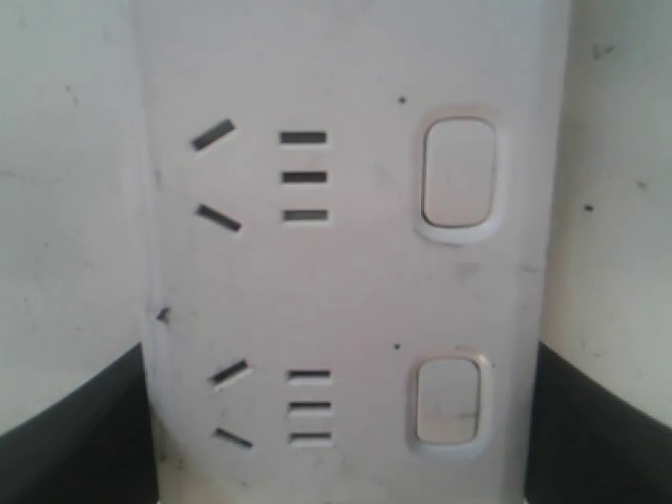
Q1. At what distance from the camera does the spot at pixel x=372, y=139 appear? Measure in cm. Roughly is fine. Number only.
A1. 7

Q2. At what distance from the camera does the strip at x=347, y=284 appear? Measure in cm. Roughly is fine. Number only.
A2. 7

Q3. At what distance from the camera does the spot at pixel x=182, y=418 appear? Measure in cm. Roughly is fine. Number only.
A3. 8

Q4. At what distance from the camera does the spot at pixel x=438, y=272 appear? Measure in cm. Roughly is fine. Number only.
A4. 7

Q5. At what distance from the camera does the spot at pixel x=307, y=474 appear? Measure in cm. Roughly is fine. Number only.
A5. 9

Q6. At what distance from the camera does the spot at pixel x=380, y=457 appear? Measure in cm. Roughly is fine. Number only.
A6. 8

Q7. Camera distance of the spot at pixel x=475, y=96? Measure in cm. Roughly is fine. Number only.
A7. 7

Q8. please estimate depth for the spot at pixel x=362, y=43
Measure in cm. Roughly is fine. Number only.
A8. 6

